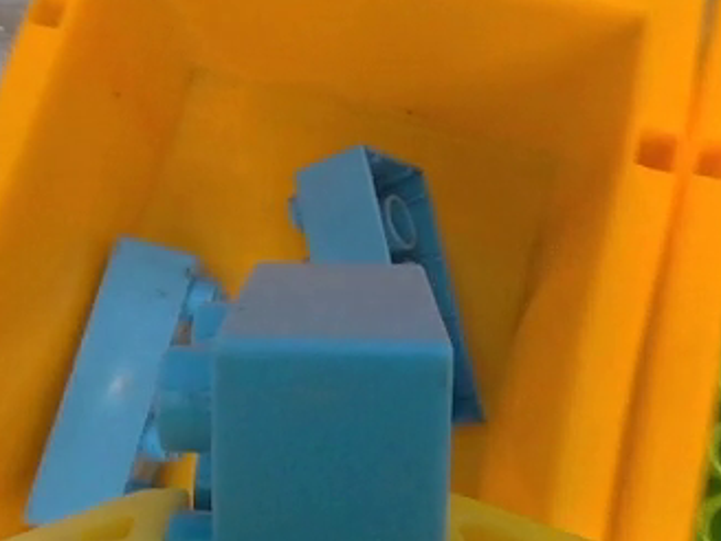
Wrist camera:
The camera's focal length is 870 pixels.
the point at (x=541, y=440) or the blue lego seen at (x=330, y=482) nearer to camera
It's the blue lego seen at (x=330, y=482).

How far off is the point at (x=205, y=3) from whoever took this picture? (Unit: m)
Approximately 0.190 m.

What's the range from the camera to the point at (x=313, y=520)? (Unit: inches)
It's about 2.7 in away.

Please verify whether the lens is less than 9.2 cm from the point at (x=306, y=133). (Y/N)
N

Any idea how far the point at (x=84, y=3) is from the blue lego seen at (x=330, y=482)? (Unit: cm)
Around 12.1 cm, point to point.

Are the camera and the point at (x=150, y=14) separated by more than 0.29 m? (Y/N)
N

